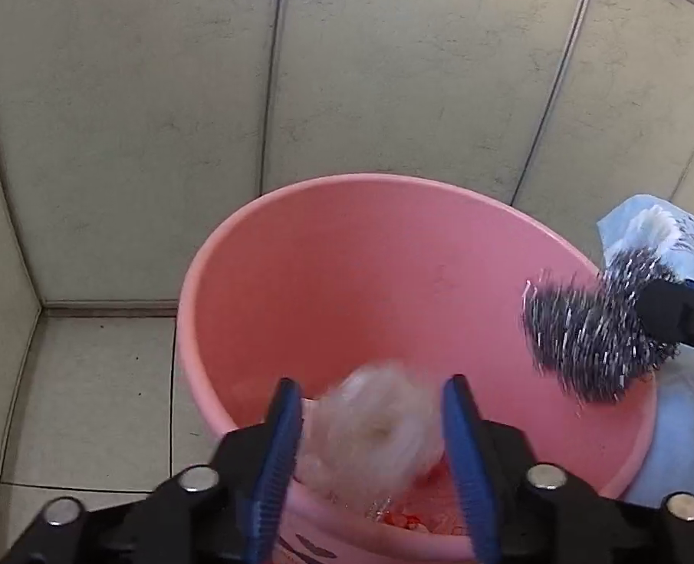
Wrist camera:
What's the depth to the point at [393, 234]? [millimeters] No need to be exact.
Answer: 305 millimetres
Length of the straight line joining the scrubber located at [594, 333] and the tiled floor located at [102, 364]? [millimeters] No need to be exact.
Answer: 728 millimetres
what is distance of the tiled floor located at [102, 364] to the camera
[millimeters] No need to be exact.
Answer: 682 millimetres
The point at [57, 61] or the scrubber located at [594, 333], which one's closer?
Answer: The scrubber located at [594, 333]
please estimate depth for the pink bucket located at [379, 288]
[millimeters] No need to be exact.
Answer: 327 millimetres
